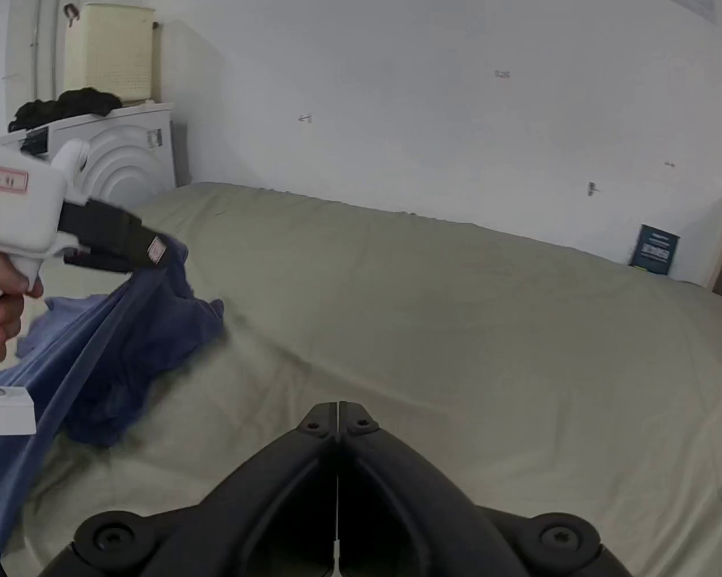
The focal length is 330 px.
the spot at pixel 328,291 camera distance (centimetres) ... 54
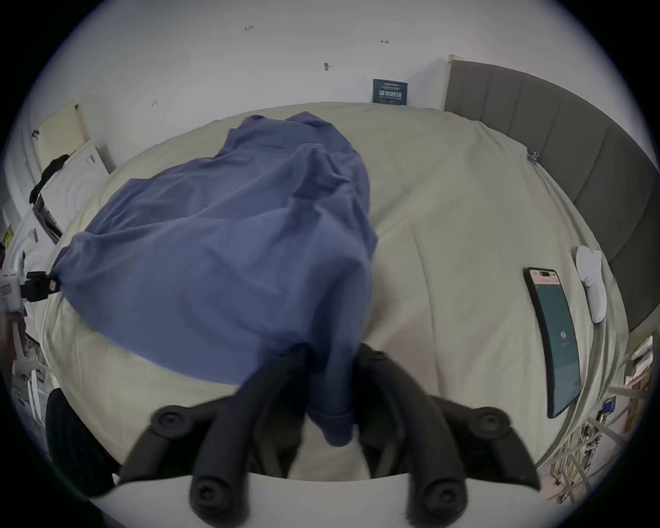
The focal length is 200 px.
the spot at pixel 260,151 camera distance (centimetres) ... 26
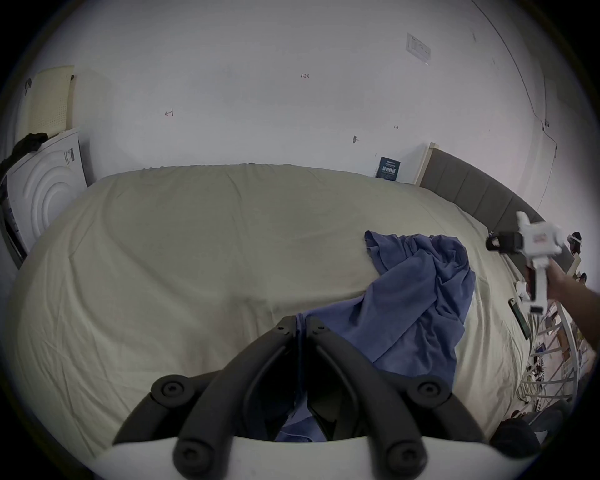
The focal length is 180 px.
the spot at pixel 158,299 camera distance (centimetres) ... 19
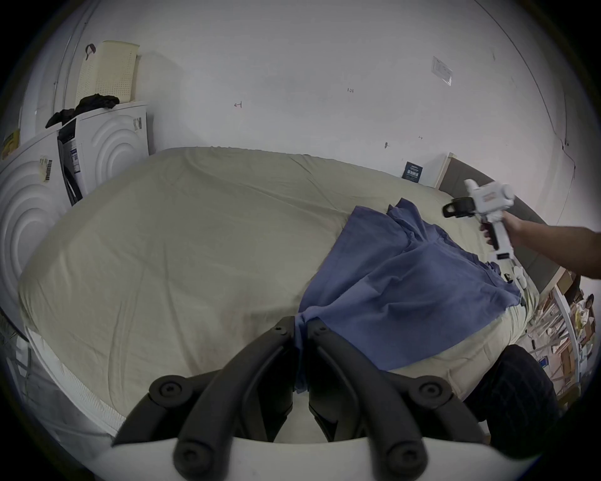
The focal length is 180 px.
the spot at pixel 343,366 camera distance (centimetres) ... 6
